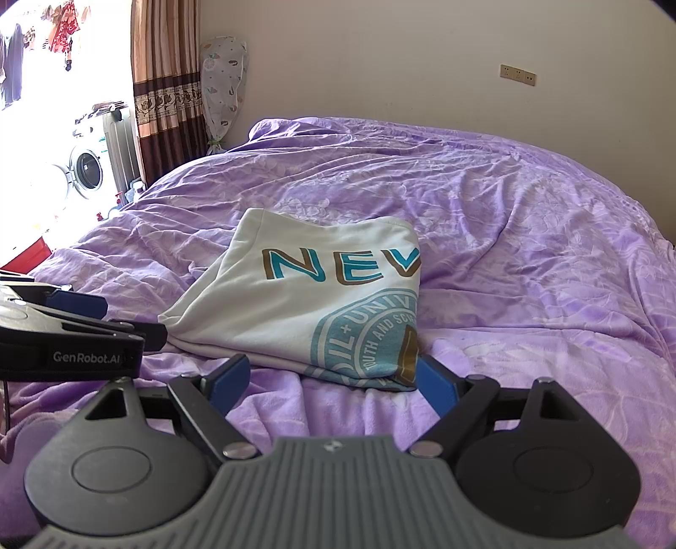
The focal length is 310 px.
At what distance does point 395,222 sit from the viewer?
0.478 metres

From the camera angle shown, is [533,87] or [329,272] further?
[533,87]

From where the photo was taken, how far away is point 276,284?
32.8 cm

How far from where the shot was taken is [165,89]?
1.349 meters

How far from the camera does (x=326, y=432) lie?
20.1 centimetres

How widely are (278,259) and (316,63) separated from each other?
1958mm

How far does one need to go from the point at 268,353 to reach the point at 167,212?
0.422 meters

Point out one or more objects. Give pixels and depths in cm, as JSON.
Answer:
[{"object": "white front-loading washing machine", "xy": [85, 171], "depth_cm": 172.9}]

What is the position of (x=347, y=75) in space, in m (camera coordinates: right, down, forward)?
(0.095, -1.349, 1.744)

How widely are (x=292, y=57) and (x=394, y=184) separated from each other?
1.698 meters

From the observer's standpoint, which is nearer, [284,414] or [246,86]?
[284,414]

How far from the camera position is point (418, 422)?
7.80 inches

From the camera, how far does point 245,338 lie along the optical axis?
26.8 cm

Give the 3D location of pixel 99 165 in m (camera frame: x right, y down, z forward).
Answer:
(-1.621, -0.818, 1.642)

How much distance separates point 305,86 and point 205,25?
0.959 meters

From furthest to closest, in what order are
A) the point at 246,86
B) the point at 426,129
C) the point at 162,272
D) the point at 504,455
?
the point at 246,86 → the point at 426,129 → the point at 162,272 → the point at 504,455

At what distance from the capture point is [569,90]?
1.361 metres

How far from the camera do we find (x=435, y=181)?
70.5 centimetres
